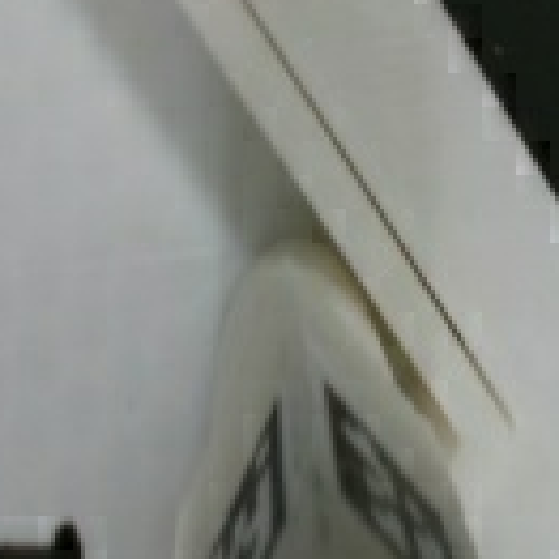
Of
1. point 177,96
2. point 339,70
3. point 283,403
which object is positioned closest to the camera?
point 283,403

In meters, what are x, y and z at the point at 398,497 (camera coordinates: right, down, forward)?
(0.015, 0.015, 0.084)

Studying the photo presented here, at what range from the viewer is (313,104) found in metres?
0.109

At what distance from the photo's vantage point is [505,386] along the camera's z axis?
4.61 inches

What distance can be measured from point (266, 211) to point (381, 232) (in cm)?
3.1

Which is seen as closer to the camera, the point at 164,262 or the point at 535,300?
the point at 535,300

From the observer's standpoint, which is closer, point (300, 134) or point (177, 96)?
point (300, 134)

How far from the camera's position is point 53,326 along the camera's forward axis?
0.137m

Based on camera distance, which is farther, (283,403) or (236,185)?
(236,185)

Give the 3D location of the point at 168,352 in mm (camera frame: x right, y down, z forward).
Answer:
(-22, 8, 139)

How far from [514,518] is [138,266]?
0.251 ft

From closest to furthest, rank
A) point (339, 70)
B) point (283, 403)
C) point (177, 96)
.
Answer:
point (283, 403)
point (339, 70)
point (177, 96)

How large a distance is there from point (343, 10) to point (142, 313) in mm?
56

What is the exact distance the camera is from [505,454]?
4.68 inches

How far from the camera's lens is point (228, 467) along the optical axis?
0.294 feet

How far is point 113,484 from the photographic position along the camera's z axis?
142 millimetres

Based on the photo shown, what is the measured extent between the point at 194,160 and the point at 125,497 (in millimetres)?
42

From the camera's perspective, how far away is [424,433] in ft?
0.364

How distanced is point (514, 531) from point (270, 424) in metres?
0.057

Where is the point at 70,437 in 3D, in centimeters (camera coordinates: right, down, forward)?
(-4.2, 1.8, 14.0)

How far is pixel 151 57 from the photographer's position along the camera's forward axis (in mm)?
130

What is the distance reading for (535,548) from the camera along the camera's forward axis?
0.122 meters
